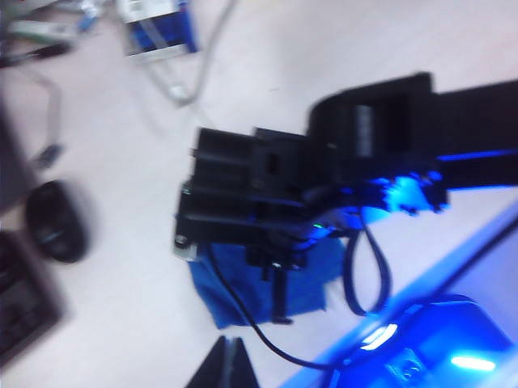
* **fingertips → the black keyboard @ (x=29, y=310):** 0.425 m
* **the black mouse lateral offset from jaws:** left by 0.240 m
